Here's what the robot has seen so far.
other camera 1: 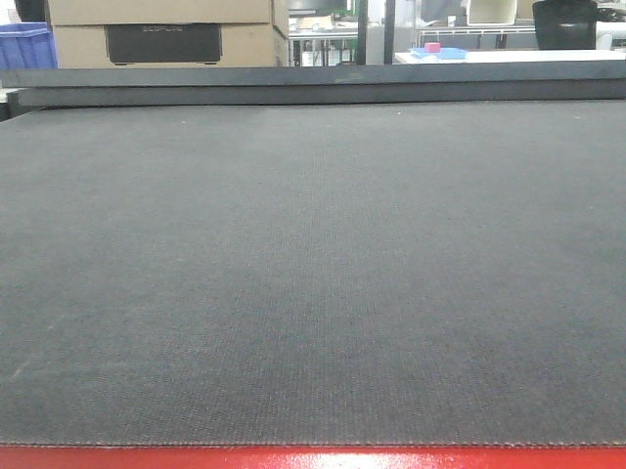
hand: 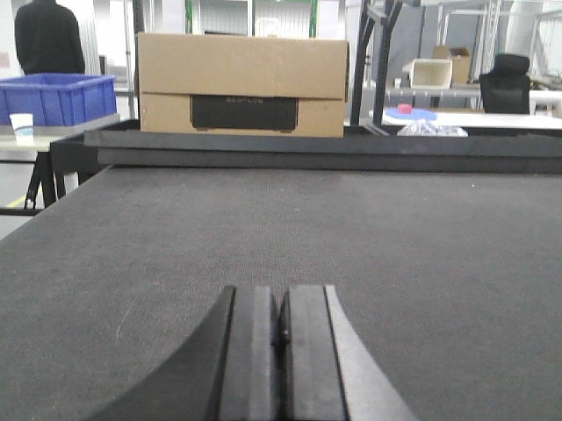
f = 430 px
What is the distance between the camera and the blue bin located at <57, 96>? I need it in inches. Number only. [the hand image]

57.9

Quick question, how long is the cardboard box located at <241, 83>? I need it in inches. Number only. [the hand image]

18.0

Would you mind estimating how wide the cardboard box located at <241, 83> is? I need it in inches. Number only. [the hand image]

8.1

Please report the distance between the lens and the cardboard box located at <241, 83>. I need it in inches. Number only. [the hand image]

37.5

